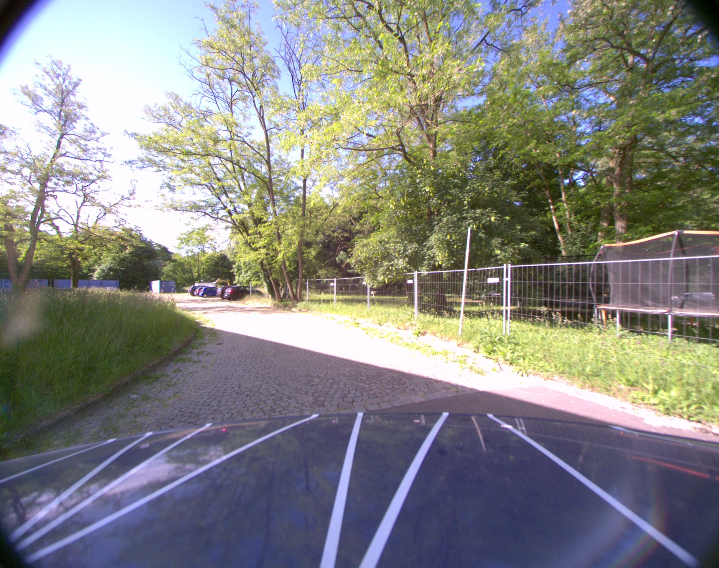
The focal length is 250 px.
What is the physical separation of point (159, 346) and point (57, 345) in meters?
1.72

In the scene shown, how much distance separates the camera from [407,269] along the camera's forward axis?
9.66 m

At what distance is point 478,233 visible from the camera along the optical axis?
7.76 m

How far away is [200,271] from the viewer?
6429 centimetres

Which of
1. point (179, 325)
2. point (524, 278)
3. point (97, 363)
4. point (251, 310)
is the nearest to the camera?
point (97, 363)

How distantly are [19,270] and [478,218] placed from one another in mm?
27481

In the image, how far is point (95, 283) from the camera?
42423 millimetres

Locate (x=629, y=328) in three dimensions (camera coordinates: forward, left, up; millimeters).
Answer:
(9026, -9605, -1490)

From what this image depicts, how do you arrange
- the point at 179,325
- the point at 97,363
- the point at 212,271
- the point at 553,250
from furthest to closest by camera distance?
the point at 212,271
the point at 553,250
the point at 179,325
the point at 97,363

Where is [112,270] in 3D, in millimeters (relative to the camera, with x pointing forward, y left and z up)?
(53684, 52871, 3401)

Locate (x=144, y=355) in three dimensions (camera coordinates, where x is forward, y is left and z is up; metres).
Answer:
(5.08, 4.35, -1.37)

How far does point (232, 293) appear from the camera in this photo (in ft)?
92.5

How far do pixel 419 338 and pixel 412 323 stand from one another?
1.46 m

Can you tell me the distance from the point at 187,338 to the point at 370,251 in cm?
709

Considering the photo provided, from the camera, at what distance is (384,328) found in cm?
939

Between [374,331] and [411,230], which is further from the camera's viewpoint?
[411,230]

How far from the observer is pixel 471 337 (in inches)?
255

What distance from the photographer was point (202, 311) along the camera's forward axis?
17386 mm

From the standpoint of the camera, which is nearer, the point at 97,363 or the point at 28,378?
the point at 28,378

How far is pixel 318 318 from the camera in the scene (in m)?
13.2

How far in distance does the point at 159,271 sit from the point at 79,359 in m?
72.6

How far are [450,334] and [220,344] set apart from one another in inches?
266
